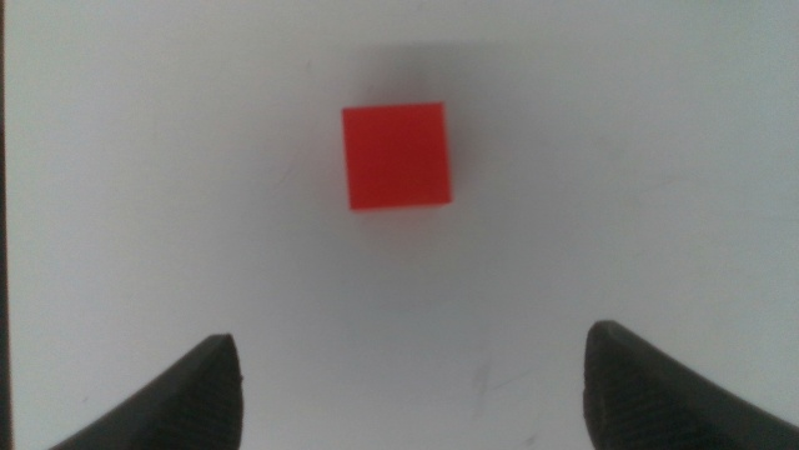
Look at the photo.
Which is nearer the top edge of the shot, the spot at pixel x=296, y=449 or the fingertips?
the fingertips

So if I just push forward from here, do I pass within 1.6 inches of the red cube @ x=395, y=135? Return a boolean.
true

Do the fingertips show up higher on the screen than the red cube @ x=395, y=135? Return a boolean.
false

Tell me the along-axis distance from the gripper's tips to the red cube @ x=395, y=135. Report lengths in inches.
6.3 inches

